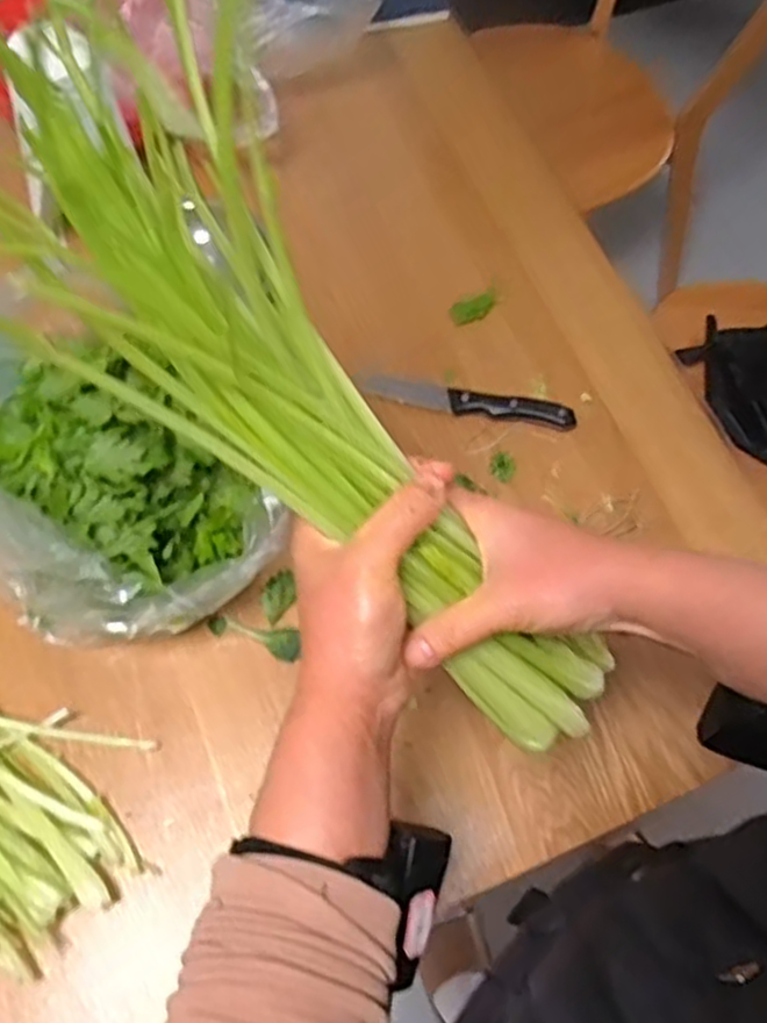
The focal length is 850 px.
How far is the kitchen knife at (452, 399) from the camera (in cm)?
74.7
